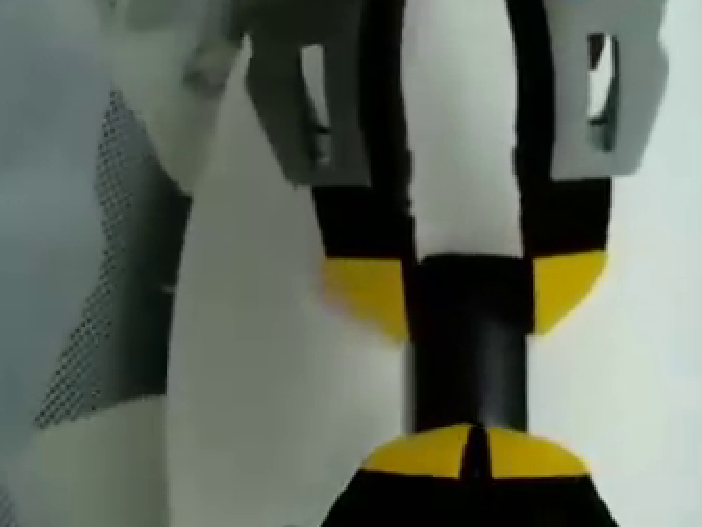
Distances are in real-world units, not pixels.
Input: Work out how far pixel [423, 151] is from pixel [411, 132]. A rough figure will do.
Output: 0.01 metres.
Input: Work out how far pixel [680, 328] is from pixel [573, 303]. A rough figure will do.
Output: 0.06 metres.
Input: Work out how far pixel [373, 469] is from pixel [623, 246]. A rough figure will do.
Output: 0.12 metres.
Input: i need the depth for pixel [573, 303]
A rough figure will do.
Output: 0.12 metres.
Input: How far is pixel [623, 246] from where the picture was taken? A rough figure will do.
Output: 0.14 metres.
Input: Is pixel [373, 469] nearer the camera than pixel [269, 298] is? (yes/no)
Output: Yes.
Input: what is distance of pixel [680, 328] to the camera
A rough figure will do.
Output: 0.13 metres.
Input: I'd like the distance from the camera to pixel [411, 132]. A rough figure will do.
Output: 0.17 metres.
